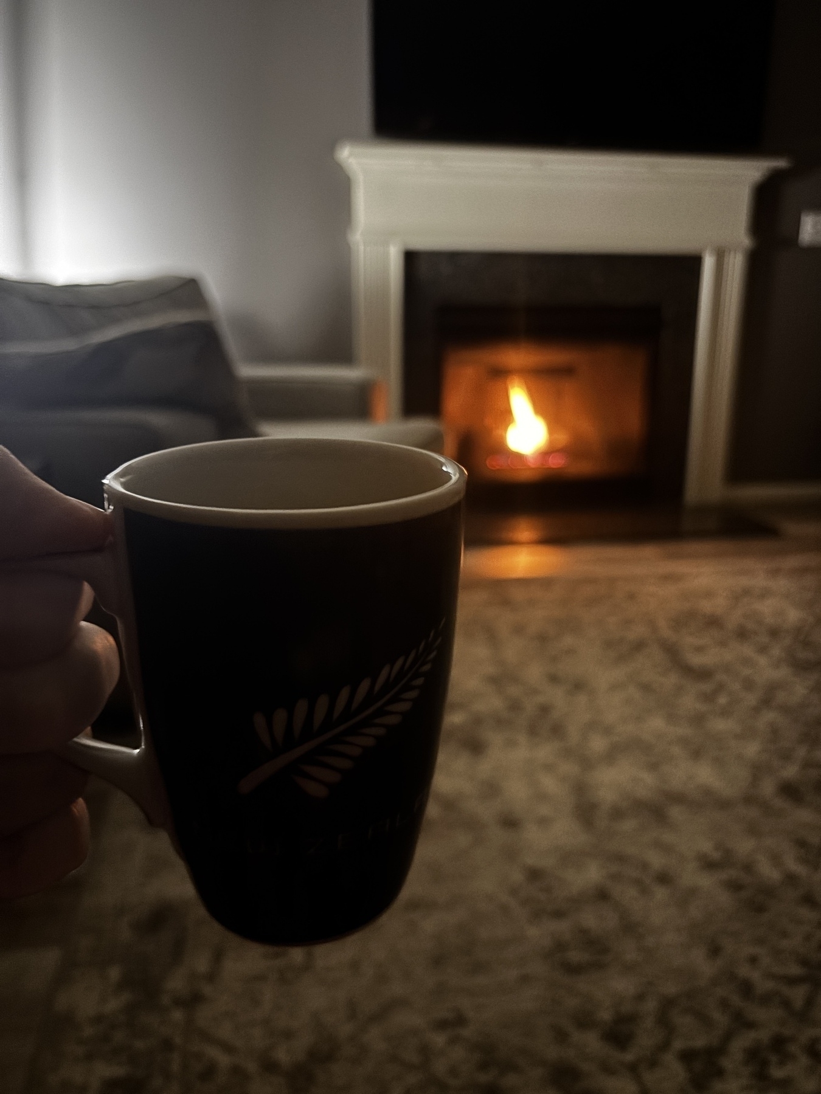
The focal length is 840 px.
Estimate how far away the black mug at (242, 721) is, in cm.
24.6
